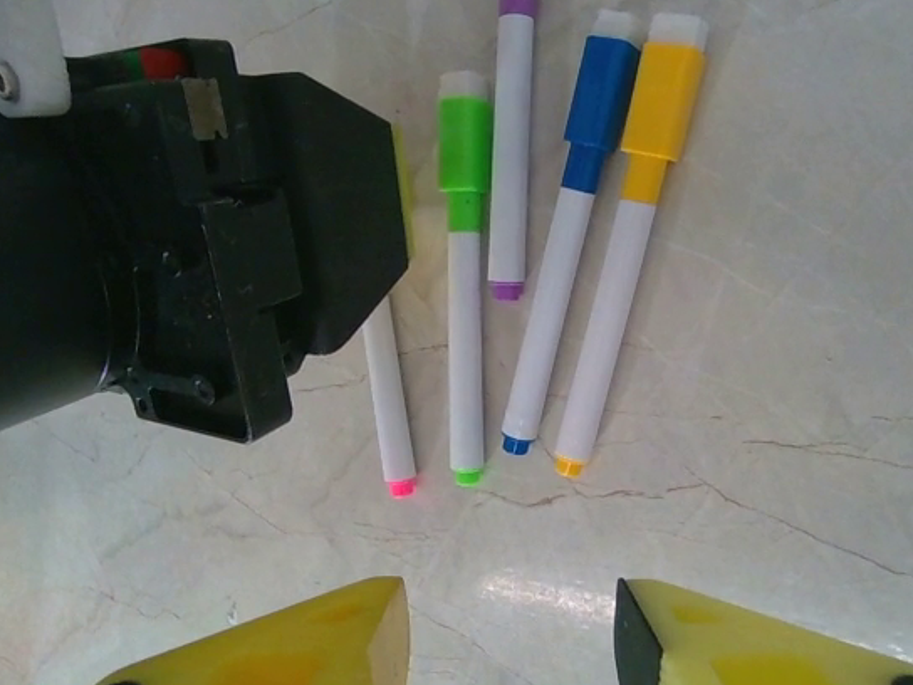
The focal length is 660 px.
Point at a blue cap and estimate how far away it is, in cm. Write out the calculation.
Position in the image: (605, 76)
Opposite edges: (580, 189), (616, 37)
Size in pixels = √((616 - 580)² + (189 - 37)²) = 156 px
Physical size ≈ 3.5 cm
Distance = focal length × physical size / size in pixels = 660 × 3.5 / 156 = 14.8 cm
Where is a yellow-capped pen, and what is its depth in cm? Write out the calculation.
Position in the image: (672, 57)
Opposite edges: (580, 473), (683, 15)
Size in pixels = √((683 - 580)² + (473 - 15)²) = 469 px
Physical size ≈ 11.3 cm
Distance = focal length × physical size / size in pixels = 660 × 11.3 / 469 = 15.9 cm
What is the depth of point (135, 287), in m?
0.11
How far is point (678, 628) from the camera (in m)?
0.07
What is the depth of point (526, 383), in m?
0.18
